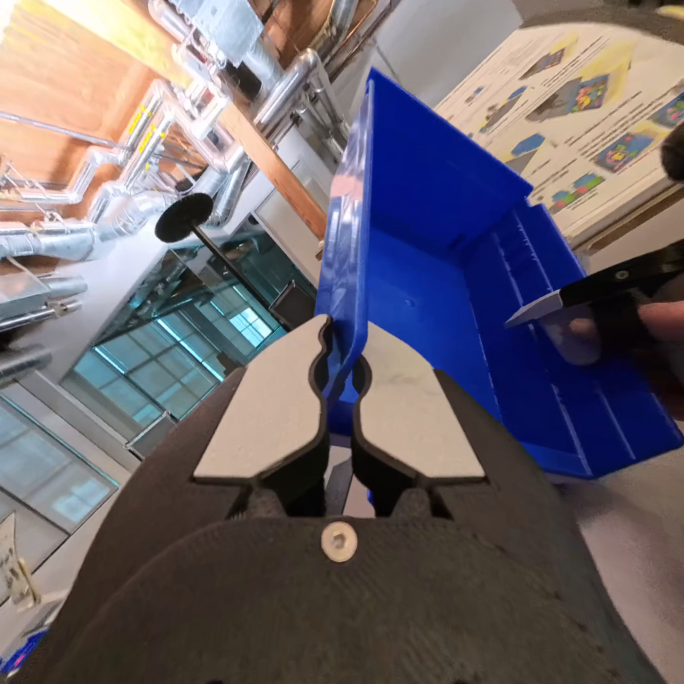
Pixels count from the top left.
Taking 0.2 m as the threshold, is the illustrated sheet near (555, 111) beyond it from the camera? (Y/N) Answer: Y
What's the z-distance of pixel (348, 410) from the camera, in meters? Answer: The depth of pixel (348, 410) is 0.13 m.
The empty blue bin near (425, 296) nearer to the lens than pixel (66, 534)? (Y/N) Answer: Y
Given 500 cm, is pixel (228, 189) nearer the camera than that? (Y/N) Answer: Y
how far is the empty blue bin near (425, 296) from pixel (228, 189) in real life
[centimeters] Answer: The vector from pixel (228, 189) to the empty blue bin near (425, 296) has a length of 389 cm.
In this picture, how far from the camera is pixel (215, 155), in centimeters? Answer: The z-distance from the camera to pixel (215, 155) is 280 cm.
